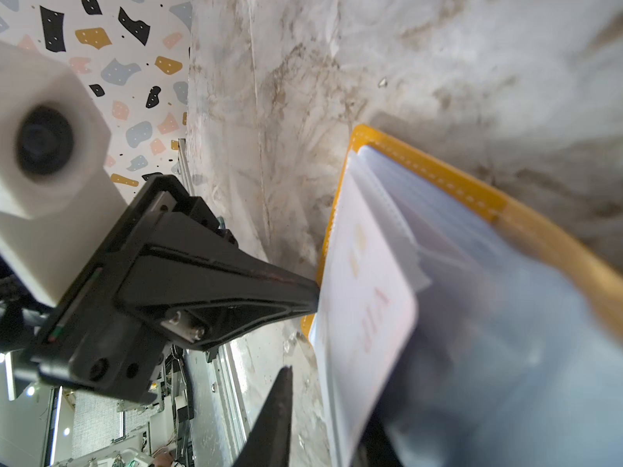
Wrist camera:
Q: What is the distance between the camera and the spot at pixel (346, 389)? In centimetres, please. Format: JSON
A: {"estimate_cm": 8.0}
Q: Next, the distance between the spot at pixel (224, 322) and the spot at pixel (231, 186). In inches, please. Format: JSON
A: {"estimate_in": 5.6}
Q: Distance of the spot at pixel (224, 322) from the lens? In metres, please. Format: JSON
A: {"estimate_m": 0.145}
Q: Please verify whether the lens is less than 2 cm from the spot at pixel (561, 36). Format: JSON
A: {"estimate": false}
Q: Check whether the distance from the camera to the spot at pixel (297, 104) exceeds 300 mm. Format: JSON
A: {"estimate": false}
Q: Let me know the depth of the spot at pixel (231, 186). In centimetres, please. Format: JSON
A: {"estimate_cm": 25.4}
